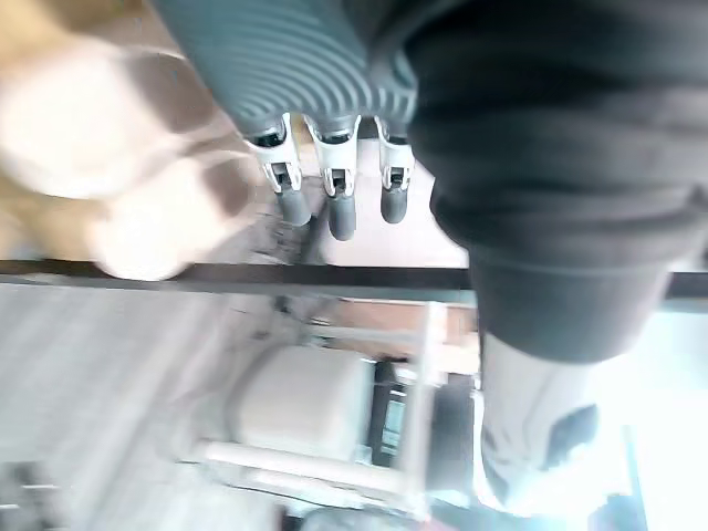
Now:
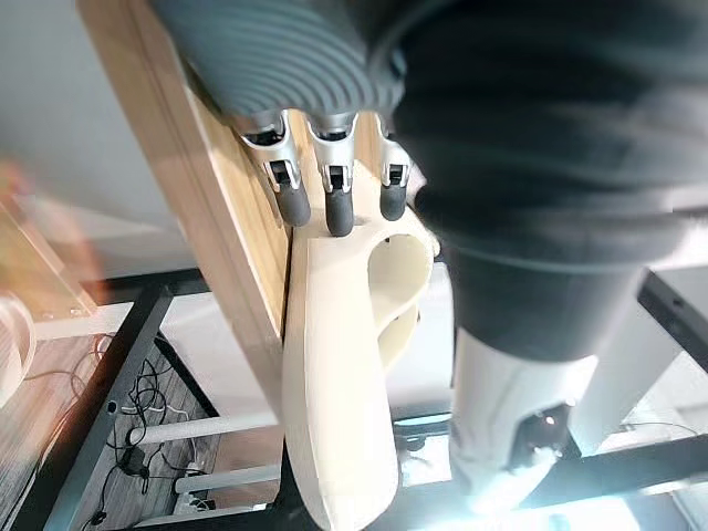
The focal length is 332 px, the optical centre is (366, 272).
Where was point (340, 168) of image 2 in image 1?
on the gripper
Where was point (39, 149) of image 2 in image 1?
out of view
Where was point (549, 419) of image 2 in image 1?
on the gripper
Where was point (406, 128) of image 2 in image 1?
on the gripper
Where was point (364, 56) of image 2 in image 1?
on the gripper
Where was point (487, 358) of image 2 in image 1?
on the gripper
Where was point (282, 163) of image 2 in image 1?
on the gripper
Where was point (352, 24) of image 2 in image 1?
on the gripper
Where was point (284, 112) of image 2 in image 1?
on the gripper
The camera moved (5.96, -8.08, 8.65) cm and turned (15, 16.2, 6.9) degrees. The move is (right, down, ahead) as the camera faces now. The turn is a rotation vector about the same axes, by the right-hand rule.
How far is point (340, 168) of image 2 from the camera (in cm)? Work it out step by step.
Same point in image 1: it moves with the camera, so can't triangulate
Estimated depth ≈ 11.2 cm
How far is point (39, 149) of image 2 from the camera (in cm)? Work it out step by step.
Same point in image 1: out of view, so can't triangulate
Estimated depth ≈ 25.7 cm
